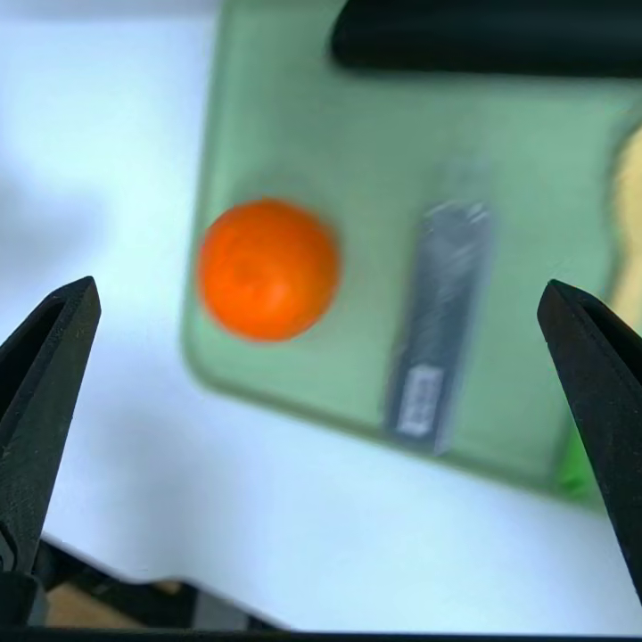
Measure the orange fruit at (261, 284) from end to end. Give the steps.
Actual span: about 6.9 cm
Endpoints: (240, 336), (294, 205)
Span in the image = sqrt((294 - 240)^2 + (336 - 205)^2) = 142 px
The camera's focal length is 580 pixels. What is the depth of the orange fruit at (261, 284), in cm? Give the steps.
Depth = focal length * actual span / span in the image = 580 * 6.9 / 142 = 28.2 cm
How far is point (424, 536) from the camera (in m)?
0.319
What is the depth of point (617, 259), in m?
0.261
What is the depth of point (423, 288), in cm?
28.9
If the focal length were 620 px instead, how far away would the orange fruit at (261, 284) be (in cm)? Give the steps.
Depth = focal length * actual span / span in the image = 620 * 6.9 / 142 = 30.1 cm
